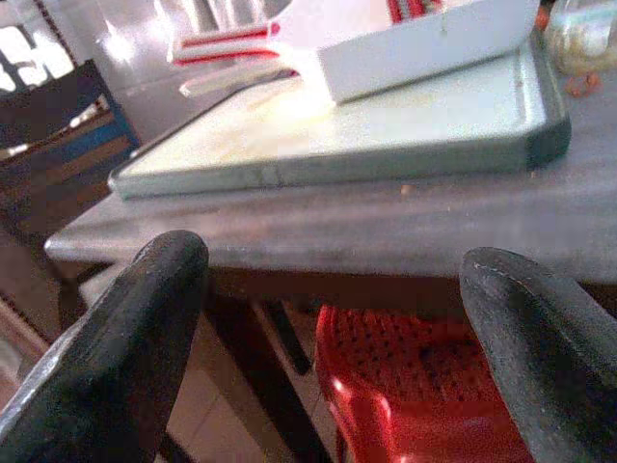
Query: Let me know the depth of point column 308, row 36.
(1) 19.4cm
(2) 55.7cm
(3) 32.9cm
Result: 3
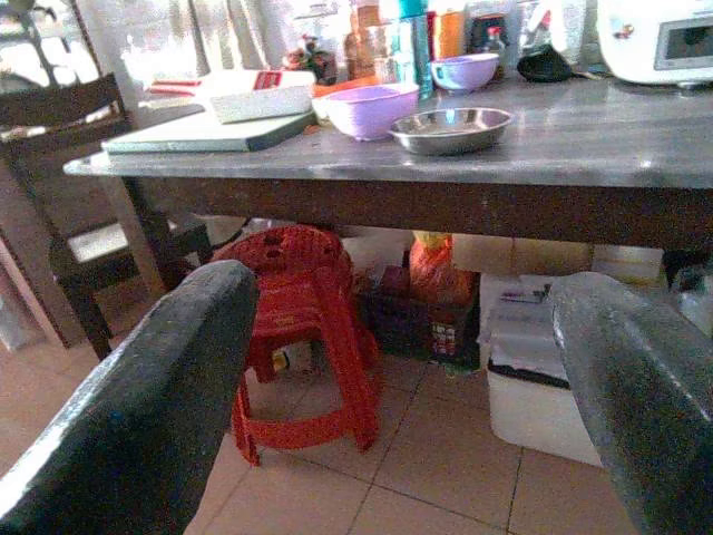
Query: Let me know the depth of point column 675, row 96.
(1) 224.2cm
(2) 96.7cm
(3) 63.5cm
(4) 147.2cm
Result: 3
